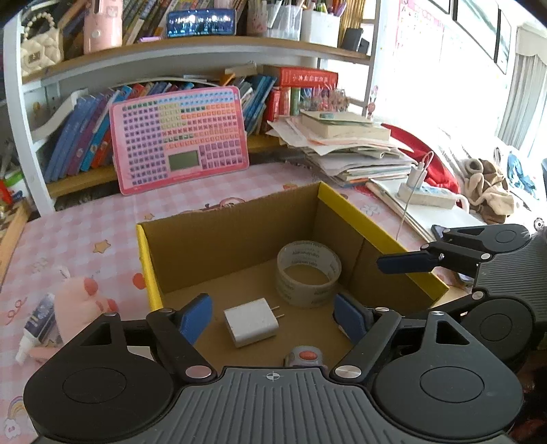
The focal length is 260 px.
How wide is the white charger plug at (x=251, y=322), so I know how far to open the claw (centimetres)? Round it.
5 cm wide.
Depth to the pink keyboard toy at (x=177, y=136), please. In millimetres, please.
Somewhere near 513 mm.
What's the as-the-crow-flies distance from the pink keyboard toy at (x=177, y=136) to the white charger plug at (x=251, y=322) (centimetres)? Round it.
They're about 45 cm apart.
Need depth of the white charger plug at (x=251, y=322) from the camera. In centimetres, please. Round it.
It's about 26 cm away.
